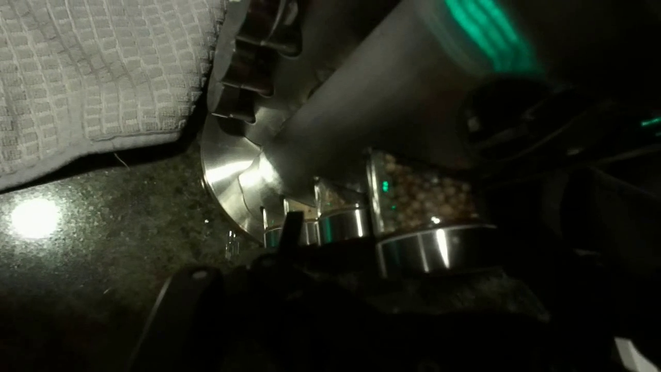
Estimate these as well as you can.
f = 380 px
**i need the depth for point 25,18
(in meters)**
Approximately 0.30 meters.

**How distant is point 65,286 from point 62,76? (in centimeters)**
Roughly 17 centimeters in a straight line.

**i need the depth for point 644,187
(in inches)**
Roughly 12 inches from the viewpoint.

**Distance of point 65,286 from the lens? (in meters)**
Roughly 0.29 meters from the viewpoint.

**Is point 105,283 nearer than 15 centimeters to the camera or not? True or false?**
False.

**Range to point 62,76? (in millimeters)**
Its depth is about 309 millimeters.

